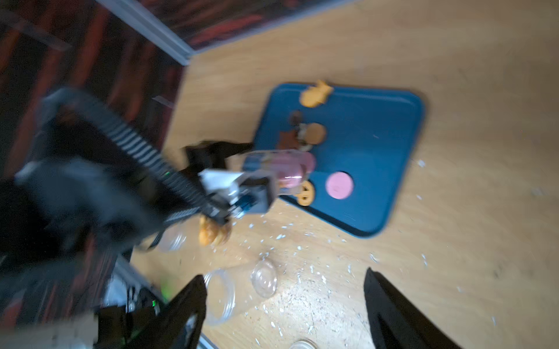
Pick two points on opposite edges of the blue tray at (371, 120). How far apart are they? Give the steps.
Real span ≈ 22.2 cm
Opposite edges: (309, 212), (352, 87)
Apparent span = √((352 − 309)² + (212 − 87)²) = 132 px
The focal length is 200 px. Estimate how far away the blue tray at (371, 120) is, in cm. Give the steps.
Distance = focal length × real span ÷ apparent span = 200 × 22.2 ÷ 132 = 33.6 cm
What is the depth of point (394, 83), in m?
0.321
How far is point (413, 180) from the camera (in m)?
0.279
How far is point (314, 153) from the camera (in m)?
0.367
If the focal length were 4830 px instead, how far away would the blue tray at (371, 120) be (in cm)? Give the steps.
Distance = focal length × real span ÷ apparent span = 4830 × 22.2 ÷ 132 = 812.3 cm
